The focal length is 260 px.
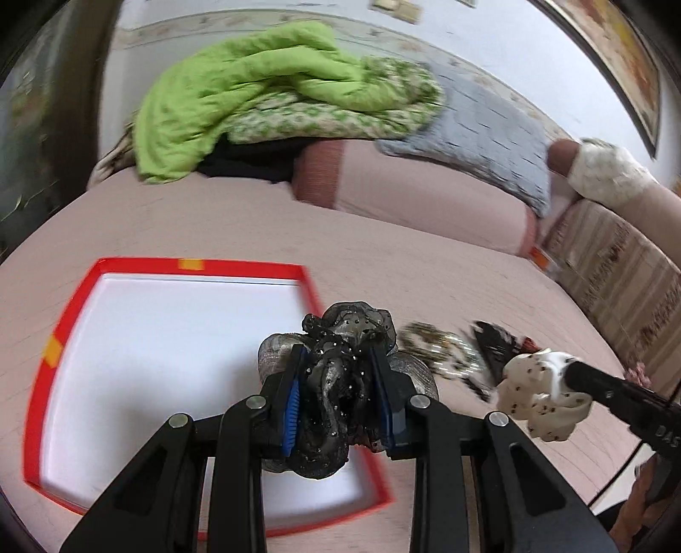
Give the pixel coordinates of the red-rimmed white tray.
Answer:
(64, 332)

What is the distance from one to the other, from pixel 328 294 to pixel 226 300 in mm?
128

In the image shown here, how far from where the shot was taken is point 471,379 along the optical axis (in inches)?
10.39

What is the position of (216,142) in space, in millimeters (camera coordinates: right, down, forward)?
(-307, -357, 539)

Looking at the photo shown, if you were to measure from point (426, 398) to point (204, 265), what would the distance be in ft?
0.884

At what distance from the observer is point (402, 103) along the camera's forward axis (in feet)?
1.734

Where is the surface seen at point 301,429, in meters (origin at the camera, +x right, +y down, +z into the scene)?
(-0.015, 0.059, 0.092)

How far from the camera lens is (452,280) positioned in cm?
45.3

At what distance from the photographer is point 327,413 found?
93 mm

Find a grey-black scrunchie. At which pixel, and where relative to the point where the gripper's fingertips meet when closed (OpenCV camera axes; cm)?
(341, 340), offset (0.2, -0.7, -0.7)

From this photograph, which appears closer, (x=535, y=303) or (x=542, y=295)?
(x=535, y=303)

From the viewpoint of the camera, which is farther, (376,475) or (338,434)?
(376,475)

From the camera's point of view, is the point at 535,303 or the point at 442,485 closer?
the point at 442,485

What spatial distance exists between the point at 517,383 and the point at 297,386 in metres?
0.163

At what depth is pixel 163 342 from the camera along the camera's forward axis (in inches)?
7.55

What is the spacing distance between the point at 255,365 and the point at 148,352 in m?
0.100

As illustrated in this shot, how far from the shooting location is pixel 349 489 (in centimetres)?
14.2

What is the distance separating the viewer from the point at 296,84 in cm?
52.3

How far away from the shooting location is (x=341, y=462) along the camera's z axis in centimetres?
8.9
